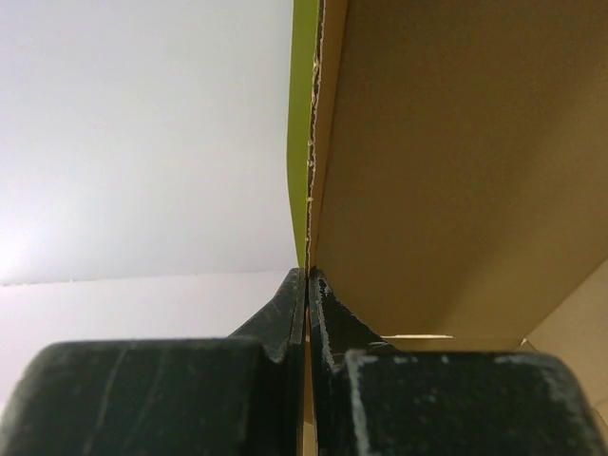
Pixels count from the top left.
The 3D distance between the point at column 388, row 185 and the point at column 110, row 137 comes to 587 mm.
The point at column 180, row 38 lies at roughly 509 mm from the camera.
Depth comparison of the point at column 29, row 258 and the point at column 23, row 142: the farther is the point at column 29, row 258.
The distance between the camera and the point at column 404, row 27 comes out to 130 mm.
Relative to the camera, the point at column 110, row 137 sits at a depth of 617 mm.
